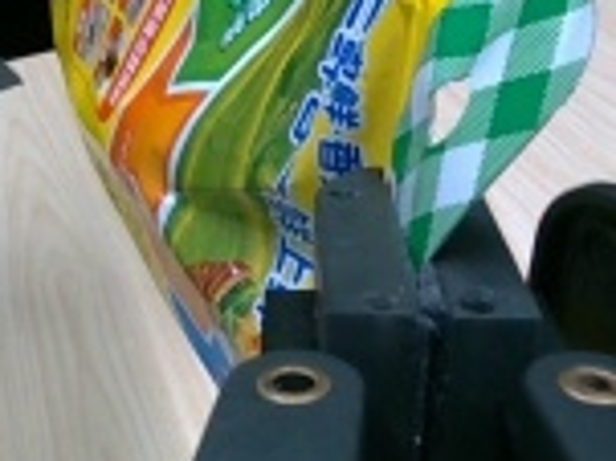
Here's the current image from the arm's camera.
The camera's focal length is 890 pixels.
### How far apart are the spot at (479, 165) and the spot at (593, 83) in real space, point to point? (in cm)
40.2 centimetres.

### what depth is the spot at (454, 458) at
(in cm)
8.2 centimetres.

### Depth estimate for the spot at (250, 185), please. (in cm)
14.0 centimetres.

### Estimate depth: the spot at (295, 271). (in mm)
133 millimetres.

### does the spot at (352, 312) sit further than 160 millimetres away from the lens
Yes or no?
No.

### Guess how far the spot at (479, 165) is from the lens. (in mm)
94 millimetres.

